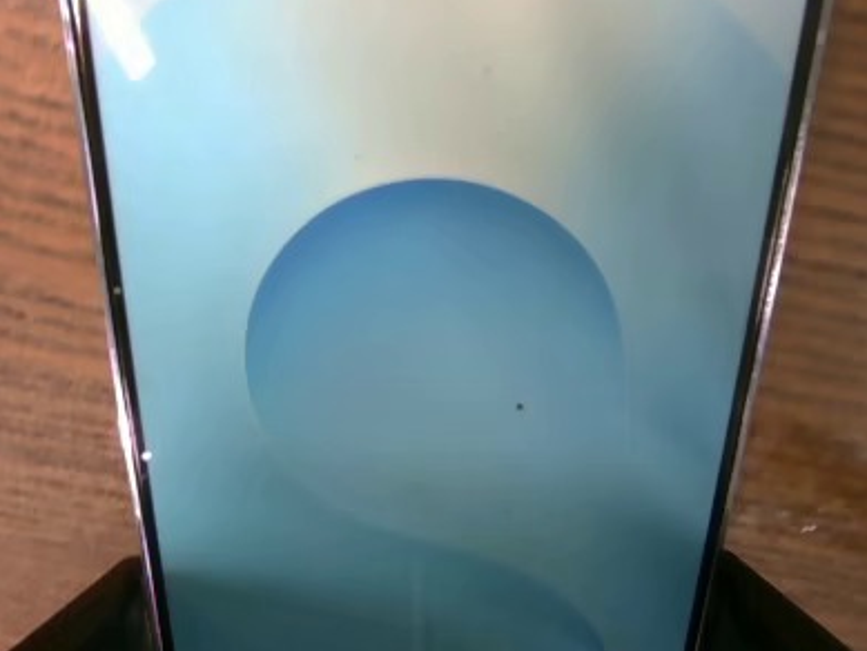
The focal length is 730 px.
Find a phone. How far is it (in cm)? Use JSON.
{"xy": [442, 139], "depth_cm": 7.1}
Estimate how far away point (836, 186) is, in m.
0.083
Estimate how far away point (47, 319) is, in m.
0.092
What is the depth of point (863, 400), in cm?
9.1
